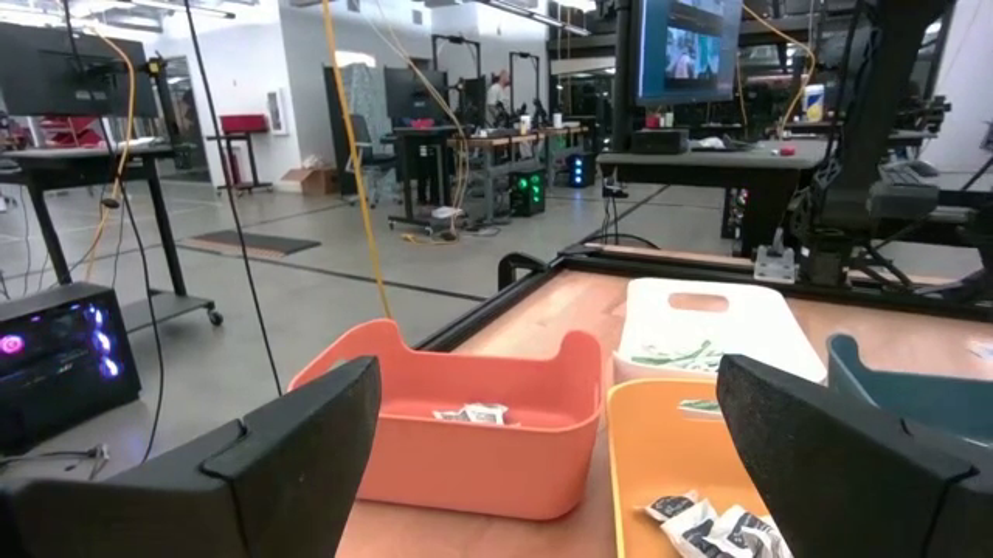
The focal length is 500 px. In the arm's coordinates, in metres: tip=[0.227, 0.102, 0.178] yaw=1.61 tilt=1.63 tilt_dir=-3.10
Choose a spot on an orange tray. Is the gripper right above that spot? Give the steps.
Orange tray: at (464, 442)
Where the gripper would land: below the picture
Gap right in the picture ≈ -0.036 m
Gap up in the picture ≈ 0.153 m
Picture right, in the arm's axes = (cos(yaw), sin(yaw)) = (cos(1.61), sin(1.61)) = (-0.039, 0.999)
Picture up, in the arm's axes = (-sin(yaw), cos(yaw)) = (-0.999, -0.039)
Move = gap right × picture right + gap up × picture up = -0.036 × (-0.039, 0.999) + 0.153 × (-0.999, -0.039) = (-0.151, -0.042) m
Target = tip + move = (0.227, 0.102) + (-0.151, -0.042) = (0.076, 0.060) m
Distance to move = √((-0.151)² + (-0.042)²) = 0.157 m
Lined up (within 0.02 m)? 0.157 ≥ 0.02, so no
